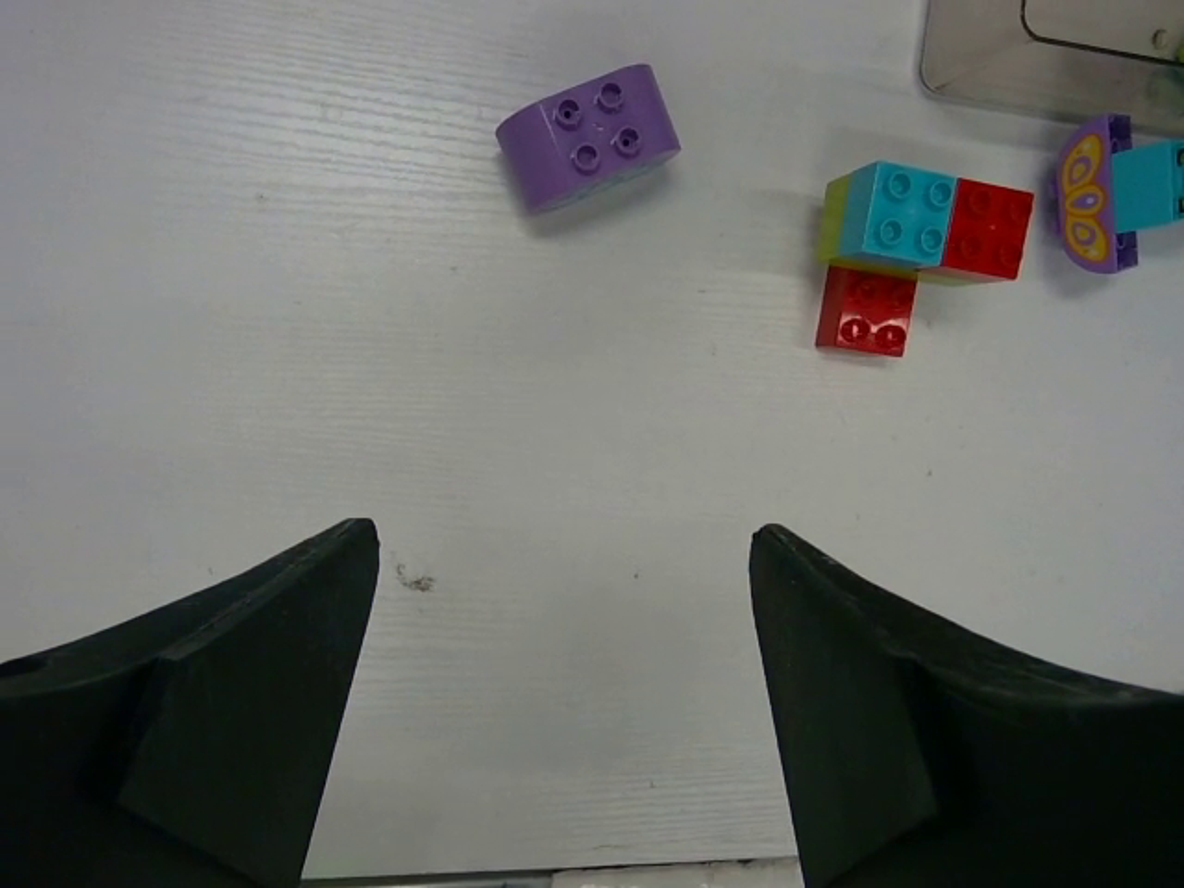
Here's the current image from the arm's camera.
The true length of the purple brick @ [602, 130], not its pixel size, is 58 mm.
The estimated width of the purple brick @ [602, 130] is 34 mm.
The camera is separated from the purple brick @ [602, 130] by 250 mm.
